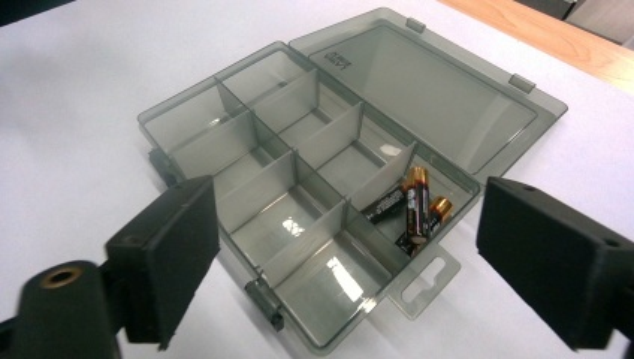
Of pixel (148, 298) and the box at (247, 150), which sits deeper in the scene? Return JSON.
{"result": "box at (247, 150)"}
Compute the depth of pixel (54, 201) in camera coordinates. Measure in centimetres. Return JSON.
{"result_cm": 24.2}
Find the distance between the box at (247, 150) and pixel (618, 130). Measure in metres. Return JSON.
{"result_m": 0.299}
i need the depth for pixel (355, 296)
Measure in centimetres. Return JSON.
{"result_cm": 19.9}
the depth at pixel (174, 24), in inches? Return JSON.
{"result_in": 14.0}
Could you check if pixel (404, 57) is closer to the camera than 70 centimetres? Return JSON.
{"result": true}
